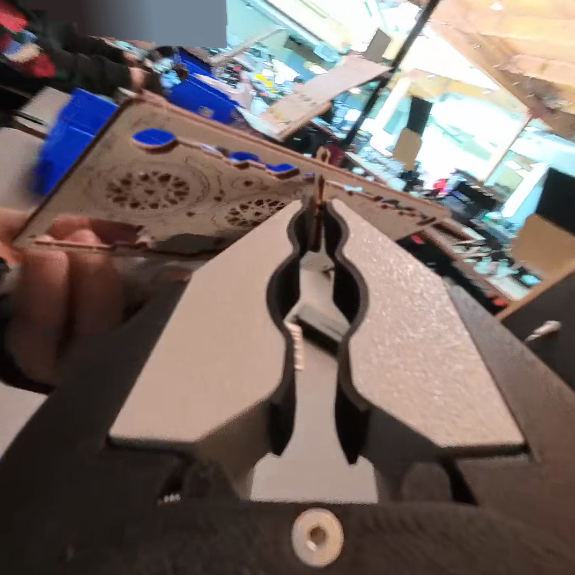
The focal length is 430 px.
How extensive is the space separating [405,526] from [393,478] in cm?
2.3

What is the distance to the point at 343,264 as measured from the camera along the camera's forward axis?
10.1 centimetres

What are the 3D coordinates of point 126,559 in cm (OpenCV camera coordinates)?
(-1.7, 3.0, 5.3)

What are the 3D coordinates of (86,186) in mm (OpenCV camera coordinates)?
(-60, -32, 134)

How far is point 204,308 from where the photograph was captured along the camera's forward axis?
91 mm

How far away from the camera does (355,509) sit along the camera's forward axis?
5.5 cm

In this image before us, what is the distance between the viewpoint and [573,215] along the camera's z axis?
1697 millimetres

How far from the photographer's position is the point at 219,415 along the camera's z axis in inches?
2.79

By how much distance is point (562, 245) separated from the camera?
5.762 feet

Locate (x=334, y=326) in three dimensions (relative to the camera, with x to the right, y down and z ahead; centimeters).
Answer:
(7.3, 5.3, 64.3)

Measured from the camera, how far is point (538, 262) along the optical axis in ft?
6.09

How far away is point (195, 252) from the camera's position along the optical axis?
0.18 metres

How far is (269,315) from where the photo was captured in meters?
0.09

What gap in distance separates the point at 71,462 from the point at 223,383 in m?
0.02
